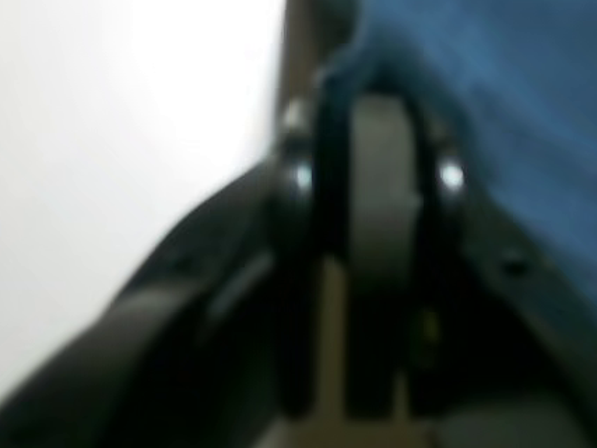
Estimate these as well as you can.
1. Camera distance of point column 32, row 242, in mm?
approx. 183 mm
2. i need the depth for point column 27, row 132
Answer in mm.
approx. 189 mm
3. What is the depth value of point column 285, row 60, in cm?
approx. 19.7 cm
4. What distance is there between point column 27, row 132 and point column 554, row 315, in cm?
approx. 14.8 cm
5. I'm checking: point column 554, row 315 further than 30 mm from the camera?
yes
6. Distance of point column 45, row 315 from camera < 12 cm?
no
